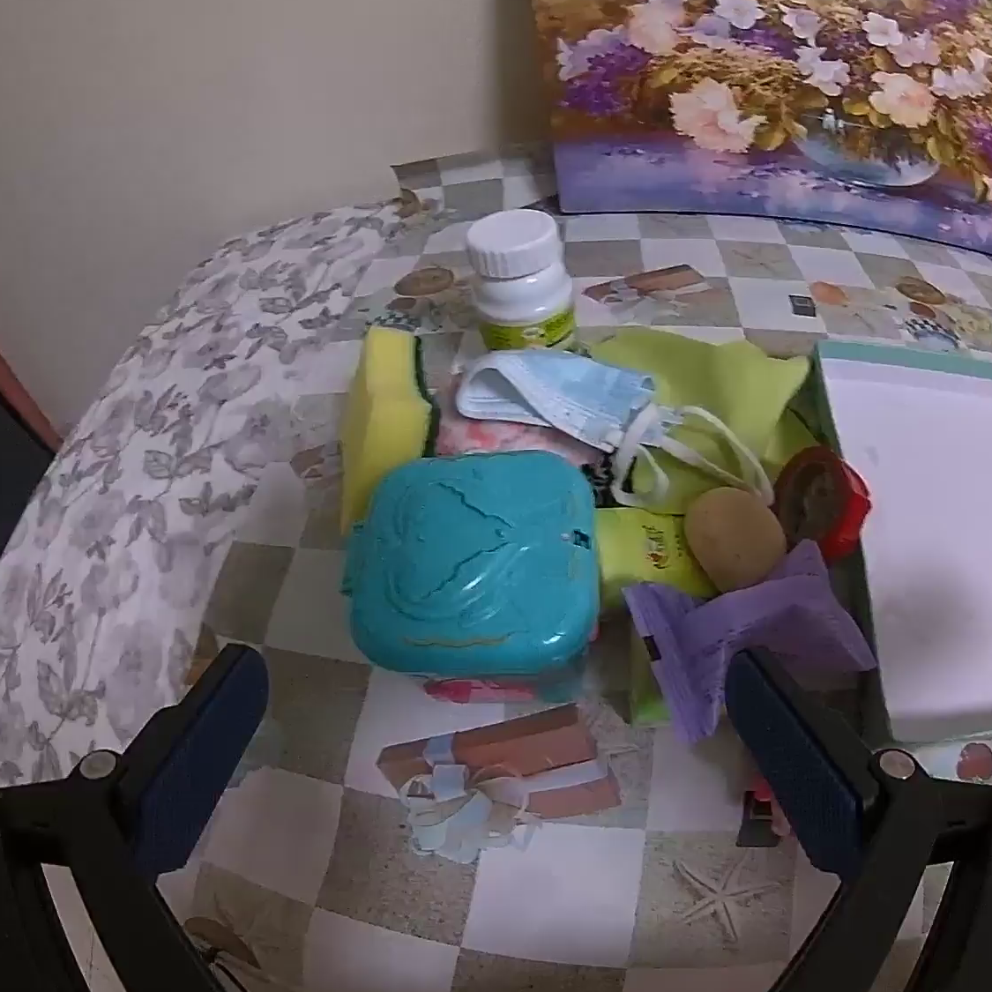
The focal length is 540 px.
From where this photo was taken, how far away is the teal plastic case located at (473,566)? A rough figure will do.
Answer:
The teal plastic case located at (473,566) lies at roughly 7 inches from the camera.
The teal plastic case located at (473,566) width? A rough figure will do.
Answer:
From the image, the width of the teal plastic case located at (473,566) is estimated at 3 inches.
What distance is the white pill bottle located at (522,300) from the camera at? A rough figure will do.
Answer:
The white pill bottle located at (522,300) appears at a camera distance of 11 inches.
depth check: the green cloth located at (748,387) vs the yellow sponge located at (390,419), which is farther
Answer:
Comparing the green cloth located at (748,387) with the yellow sponge located at (390,419), the object at greater depth is the green cloth.
